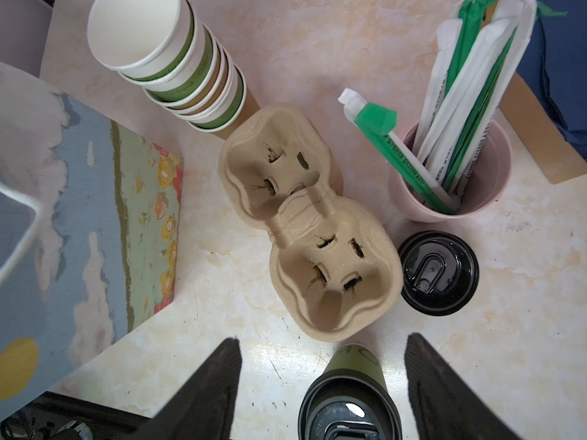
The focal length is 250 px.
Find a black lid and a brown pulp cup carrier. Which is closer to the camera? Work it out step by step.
Black lid: pixel (439, 262), depth ≈ 29.4 cm
Brown pulp cup carrier: pixel (335, 264), depth ≈ 26.1 cm
Depths: 26.1 < 29.4
Answer: brown pulp cup carrier
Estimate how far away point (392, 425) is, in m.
0.204
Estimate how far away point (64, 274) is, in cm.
21.0
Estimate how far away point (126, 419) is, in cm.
37.1
